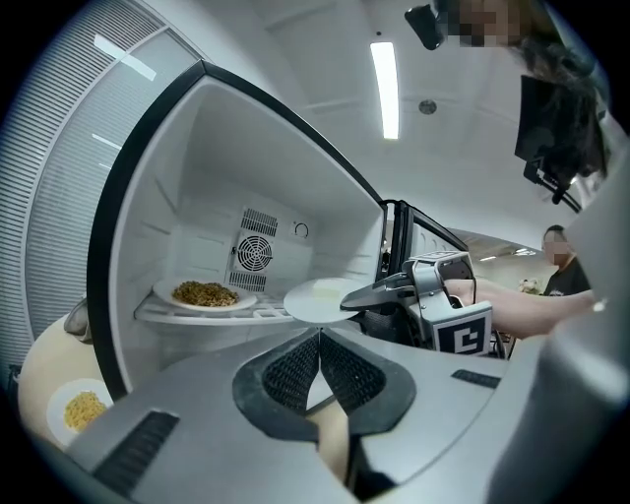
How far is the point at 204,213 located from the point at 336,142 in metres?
3.174

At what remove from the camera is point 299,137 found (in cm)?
15.1

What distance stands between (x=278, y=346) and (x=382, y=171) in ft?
11.017

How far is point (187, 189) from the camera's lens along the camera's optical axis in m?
0.212

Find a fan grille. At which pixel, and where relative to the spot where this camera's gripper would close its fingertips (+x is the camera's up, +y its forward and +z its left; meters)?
[253,255], offset (0.049, 0.208, 0.152)

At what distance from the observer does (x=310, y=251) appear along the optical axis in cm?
44.0

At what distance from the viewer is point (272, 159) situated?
0.633ft

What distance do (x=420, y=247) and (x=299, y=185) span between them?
0.302 m

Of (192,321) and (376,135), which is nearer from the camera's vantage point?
(192,321)

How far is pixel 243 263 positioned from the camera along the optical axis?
0.306m

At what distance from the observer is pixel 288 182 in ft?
0.837

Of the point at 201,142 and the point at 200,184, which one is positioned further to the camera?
the point at 200,184

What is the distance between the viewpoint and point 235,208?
0.951ft

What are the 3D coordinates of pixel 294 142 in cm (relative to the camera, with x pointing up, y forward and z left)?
(13.8, 15.8, 2.8)

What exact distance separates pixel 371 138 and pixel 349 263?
301.4 cm

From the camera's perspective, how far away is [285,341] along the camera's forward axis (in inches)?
3.25

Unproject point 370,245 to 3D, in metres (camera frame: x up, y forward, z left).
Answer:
(0.017, 0.316, -0.117)

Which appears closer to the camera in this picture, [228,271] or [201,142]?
[201,142]
